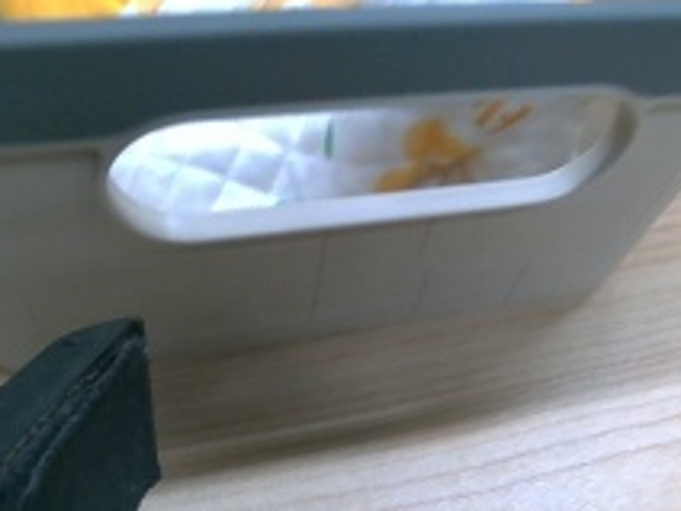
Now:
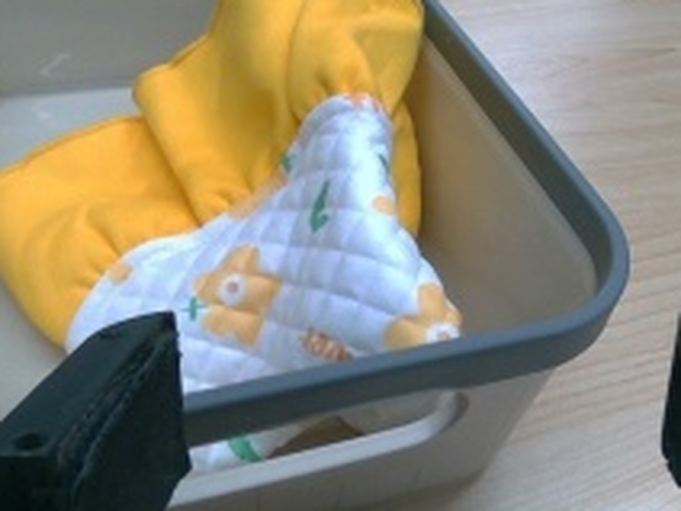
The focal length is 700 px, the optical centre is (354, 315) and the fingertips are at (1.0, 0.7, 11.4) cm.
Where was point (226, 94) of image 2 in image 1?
out of view
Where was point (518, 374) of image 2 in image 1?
out of view
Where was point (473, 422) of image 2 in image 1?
[626, 179]
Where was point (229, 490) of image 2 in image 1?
[285, 229]
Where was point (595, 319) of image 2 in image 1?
out of view
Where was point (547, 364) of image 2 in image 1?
out of view
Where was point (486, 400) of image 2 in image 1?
[656, 137]
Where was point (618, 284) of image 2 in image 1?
out of view
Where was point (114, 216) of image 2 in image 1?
out of view
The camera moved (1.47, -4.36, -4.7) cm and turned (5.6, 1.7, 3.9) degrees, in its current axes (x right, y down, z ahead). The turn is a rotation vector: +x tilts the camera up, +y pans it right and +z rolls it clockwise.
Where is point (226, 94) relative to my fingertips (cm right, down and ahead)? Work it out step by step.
In image 1: out of view, so can't triangulate
Estimated depth ≈ 24.8 cm
Right of the camera = (x − centre x) × depth / focal length = (226 − 354) × 24.8 / 700 = -4.5 cm
Down from the camera = (y − centre y) × depth / focal length = (94 − 315) × 24.8 / 700 = -7.8 cm
Offset = (right, down, depth) − fingertips = (-4.5, -7.8, 24.8) − (1.0, 0.7, 11.4) = (-5.5, -8.5, 13.4) cm
Would closing now pinch that exact spot? no
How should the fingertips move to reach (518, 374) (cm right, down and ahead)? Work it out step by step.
In image 1: out of view, so can't triangulate
Estimated depth ≈ 16.5 cm
Right of the camera = (x − centre x) × depth / focal length = (518 − 354) × 16.5 / 700 = 3.9 cm
Down from the camera = (y − centre y) × depth / focal length = (374 − 315) × 16.5 / 700 = 1.4 cm
Offset = (right, down, depth) − fingertips = (3.9, 1.4, 16.5) − (1.0, 0.7, 11.4) = (2.9, 0.7, 5.1) cm
Would closing now pinch that exact spot? no
